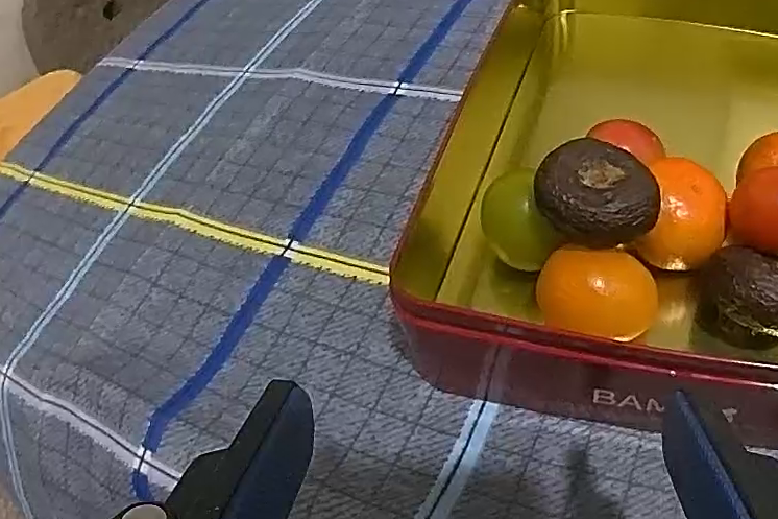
Input: Would pushing the dark fruit at (594, 191) away from the red tomato at (774, 215) send it rightward in this image?
Output: no
Input: If the arm swaps the places of the red tomato at (774, 215) and the dark fruit at (594, 191), which way does the red tomato at (774, 215) travel in the image, right or left?
Output: left
